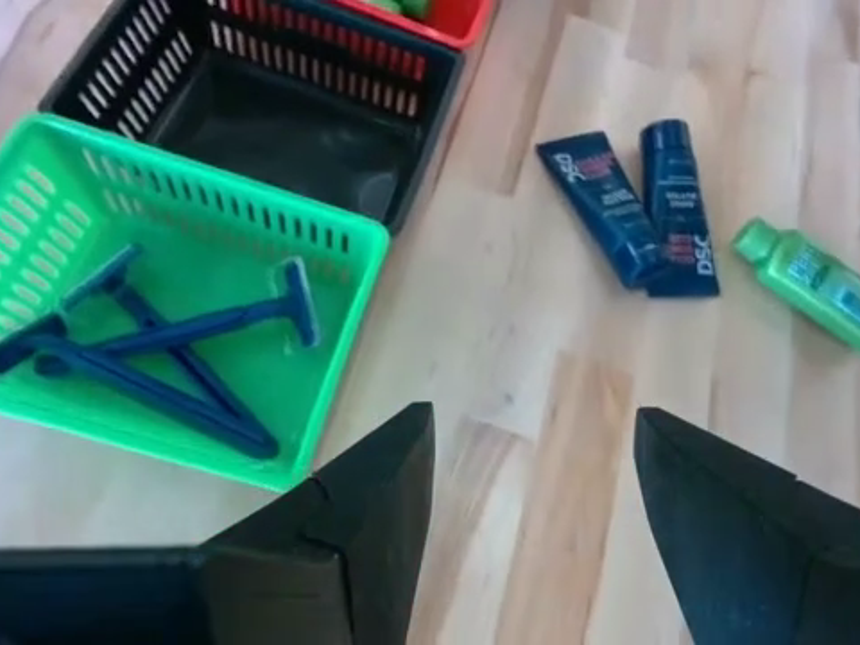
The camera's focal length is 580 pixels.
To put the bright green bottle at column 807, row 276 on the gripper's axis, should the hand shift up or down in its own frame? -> down
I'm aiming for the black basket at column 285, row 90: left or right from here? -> left
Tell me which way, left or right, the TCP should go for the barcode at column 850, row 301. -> right
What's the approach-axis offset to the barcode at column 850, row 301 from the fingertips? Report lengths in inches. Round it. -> 8 in
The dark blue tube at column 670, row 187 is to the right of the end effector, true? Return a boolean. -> true
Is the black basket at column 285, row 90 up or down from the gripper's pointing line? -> up
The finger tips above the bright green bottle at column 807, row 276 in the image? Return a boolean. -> false
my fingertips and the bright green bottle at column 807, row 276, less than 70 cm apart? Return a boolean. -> true
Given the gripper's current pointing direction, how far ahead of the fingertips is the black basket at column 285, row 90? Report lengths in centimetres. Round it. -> 25 cm
